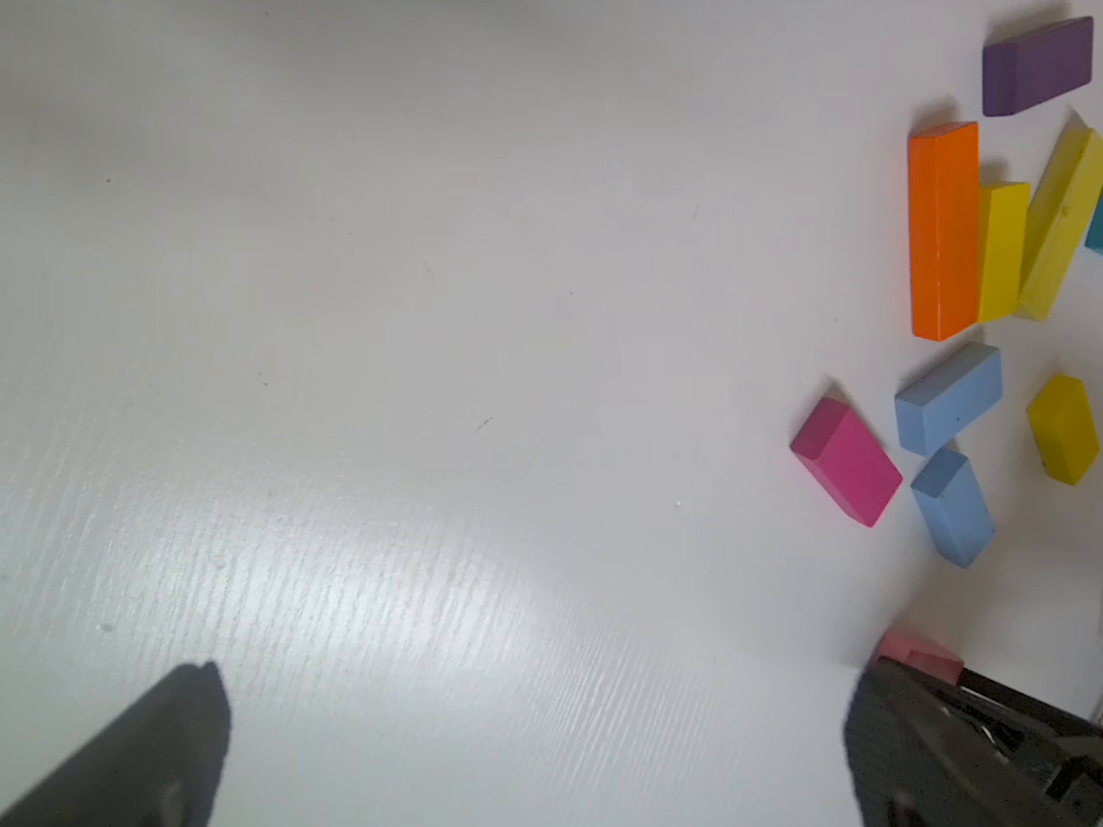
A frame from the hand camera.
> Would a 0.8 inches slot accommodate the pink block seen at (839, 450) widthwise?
no
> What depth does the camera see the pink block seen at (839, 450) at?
about 11.2 inches
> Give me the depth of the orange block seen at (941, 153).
about 10.9 inches
